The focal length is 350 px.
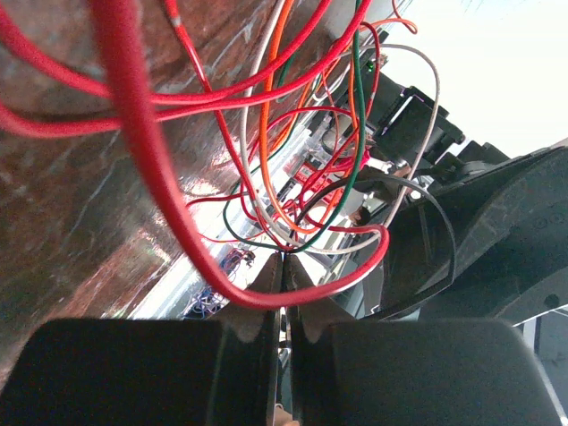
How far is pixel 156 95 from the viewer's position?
6.5 centimetres

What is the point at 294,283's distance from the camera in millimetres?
105

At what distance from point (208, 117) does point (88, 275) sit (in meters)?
0.06

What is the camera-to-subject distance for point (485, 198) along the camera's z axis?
18.7 centimetres

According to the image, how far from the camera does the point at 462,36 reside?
2.056 ft

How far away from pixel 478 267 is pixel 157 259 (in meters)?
0.17

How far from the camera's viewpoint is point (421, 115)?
41.6cm

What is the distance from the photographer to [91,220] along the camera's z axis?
0.250 feet

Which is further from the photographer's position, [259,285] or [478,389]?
[259,285]

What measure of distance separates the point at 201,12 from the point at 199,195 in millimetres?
103

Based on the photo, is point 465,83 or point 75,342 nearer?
point 75,342

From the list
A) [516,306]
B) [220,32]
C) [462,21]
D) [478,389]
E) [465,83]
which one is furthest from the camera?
[465,83]

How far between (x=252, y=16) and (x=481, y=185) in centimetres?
16.3

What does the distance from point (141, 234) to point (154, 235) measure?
1.6 centimetres

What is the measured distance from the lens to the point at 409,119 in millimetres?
423

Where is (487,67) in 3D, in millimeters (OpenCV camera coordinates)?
(379, -271, 647)

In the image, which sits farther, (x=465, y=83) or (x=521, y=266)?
(x=465, y=83)

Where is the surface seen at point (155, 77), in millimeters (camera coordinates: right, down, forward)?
(-23, -24, 62)

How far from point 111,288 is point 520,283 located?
18.9 centimetres

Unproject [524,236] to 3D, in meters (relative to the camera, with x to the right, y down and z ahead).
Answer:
(0.127, 0.013, 0.183)

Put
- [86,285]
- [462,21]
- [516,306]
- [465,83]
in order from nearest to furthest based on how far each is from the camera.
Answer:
1. [86,285]
2. [516,306]
3. [462,21]
4. [465,83]

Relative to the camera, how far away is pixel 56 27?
0.04 metres

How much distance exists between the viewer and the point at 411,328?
0.111 feet
